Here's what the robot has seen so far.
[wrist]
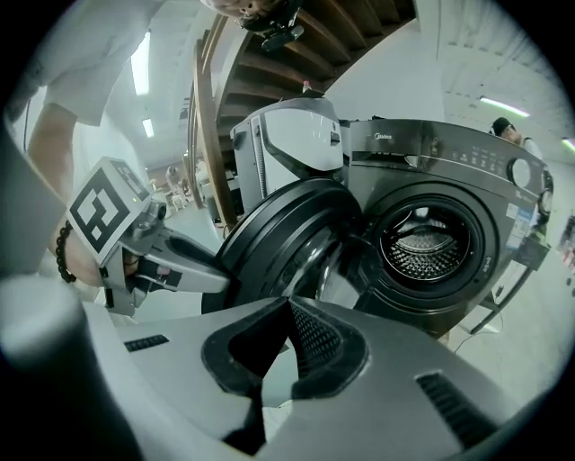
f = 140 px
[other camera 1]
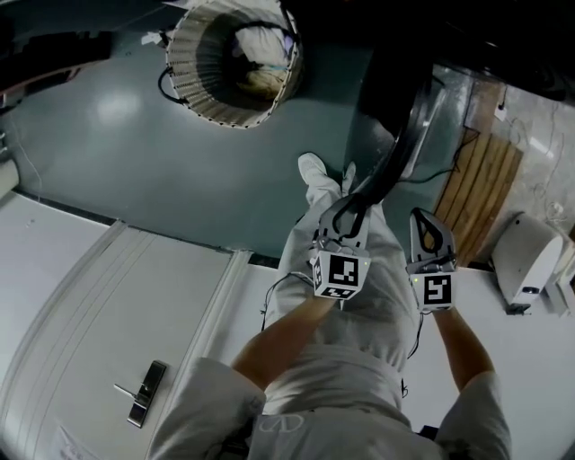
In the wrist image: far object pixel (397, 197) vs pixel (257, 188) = Pixel (257, 188)
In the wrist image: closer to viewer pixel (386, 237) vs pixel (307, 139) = Pixel (386, 237)
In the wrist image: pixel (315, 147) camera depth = 0.602m
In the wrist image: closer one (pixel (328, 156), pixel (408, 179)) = Pixel (408, 179)
